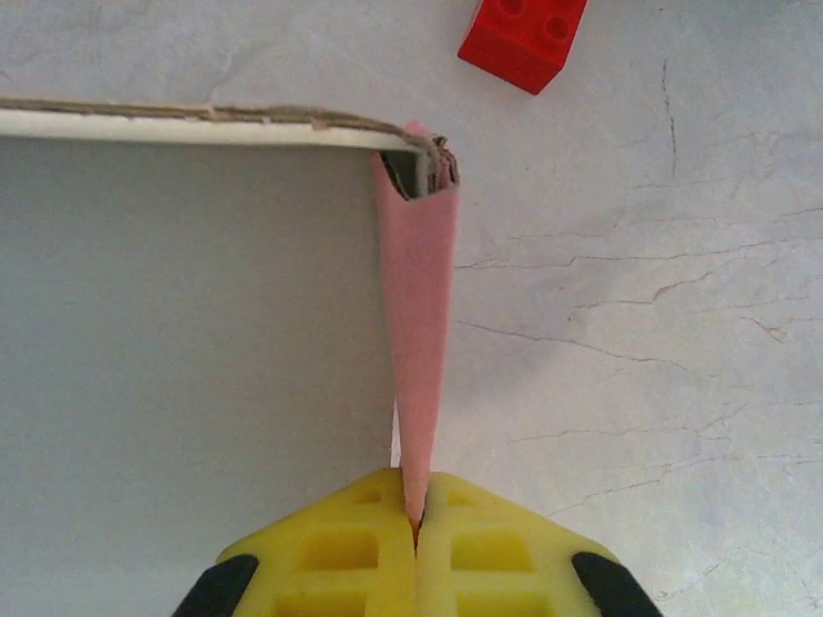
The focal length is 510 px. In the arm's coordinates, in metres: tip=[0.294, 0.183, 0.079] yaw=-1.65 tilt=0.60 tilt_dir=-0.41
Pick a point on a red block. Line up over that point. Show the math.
Red block: pixel (518, 39)
Spot straight below the gripper: (366, 444)
Gap right in the picture ≈ 0.044 m
Gap up in the picture ≈ 0.124 m
Picture right, in the arm's axes = (cos(yaw), sin(yaw)) = (cos(-1.65), sin(-1.65)) = (-0.079, -0.997)
Picture up, in the arm's axes = (-sin(yaw), cos(yaw)) = (0.997, -0.079)
Move = gap right × picture right + gap up × picture up = 0.044 × (-0.079, -0.997) + 0.124 × (0.997, -0.079) = (0.120, -0.054) m
Goal = tip + move = (0.294, 0.183) + (0.120, -0.054) = (0.414, 0.129) m
Distance to move = √(0.120² + (-0.054)²) = 0.132 m
Lined up to begin with (within 0.02 m)? 0.132 ≥ 0.02, so no
